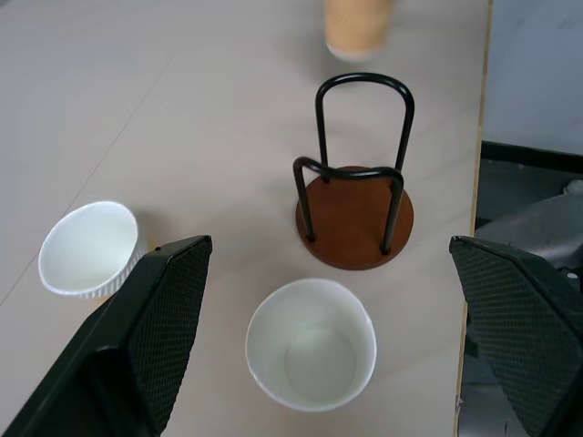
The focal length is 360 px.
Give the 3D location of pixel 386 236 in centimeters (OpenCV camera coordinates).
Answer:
(7.3, 1.2, 27.7)

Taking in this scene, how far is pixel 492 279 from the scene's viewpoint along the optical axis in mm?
84

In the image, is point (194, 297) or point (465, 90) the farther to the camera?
point (465, 90)

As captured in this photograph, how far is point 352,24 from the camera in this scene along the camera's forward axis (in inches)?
11.95

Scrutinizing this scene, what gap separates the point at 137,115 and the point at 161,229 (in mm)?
177

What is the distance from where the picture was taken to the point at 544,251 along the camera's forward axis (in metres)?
0.429

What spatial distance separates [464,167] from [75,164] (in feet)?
1.394

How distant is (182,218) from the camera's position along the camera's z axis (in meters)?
0.358

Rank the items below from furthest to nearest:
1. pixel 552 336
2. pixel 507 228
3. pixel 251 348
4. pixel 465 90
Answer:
pixel 507 228 → pixel 465 90 → pixel 251 348 → pixel 552 336

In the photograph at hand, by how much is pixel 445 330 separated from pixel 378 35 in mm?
257

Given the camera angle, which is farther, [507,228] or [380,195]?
[507,228]

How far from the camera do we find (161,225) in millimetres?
358

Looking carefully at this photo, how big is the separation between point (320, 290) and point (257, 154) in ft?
0.664

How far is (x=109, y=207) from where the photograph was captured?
269 mm

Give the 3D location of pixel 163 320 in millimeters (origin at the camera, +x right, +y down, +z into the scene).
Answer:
(-25, 20, 70)

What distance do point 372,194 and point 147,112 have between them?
298 millimetres

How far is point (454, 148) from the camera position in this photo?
0.354 m

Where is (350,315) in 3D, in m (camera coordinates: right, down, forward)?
(0.038, 0.062, 0.234)

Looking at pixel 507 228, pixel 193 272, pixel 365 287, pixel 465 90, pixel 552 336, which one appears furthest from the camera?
pixel 507 228

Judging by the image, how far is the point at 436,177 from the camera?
341mm

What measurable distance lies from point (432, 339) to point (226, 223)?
207mm

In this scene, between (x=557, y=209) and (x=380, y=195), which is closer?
(x=380, y=195)

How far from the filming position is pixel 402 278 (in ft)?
0.994
